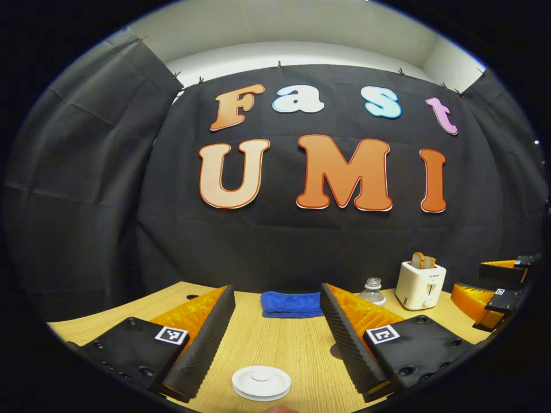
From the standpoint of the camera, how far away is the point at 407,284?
1.513ft

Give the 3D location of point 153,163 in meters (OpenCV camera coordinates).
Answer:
(-0.655, -0.264, 0.806)

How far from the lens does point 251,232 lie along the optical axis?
0.709m

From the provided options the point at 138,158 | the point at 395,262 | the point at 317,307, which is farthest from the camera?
the point at 138,158

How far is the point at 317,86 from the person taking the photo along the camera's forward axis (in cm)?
74.1

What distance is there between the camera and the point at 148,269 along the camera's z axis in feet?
2.421

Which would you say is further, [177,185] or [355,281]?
[177,185]

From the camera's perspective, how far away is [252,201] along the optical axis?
72.1 centimetres

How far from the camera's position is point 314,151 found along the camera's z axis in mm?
691

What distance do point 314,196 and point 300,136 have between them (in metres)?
0.295

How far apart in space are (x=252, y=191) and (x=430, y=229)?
2.557ft

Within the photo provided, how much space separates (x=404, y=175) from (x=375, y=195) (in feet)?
0.606

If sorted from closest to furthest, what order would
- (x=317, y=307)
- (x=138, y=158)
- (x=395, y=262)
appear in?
(x=317, y=307)
(x=395, y=262)
(x=138, y=158)

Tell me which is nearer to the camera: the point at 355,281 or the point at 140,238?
the point at 355,281

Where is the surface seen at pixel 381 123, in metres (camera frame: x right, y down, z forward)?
(0.485, -0.435, 0.655)

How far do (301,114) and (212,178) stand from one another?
51.7cm

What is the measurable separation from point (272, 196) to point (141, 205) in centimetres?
70.5

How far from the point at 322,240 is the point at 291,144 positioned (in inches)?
17.86

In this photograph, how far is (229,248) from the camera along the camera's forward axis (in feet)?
2.358

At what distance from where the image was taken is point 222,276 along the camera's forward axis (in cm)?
71.5

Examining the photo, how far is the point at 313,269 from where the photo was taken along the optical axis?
0.658 m

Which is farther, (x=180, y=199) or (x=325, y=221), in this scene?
(x=180, y=199)

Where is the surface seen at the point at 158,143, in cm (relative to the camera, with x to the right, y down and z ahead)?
(-65.5, -40.4, 82.5)
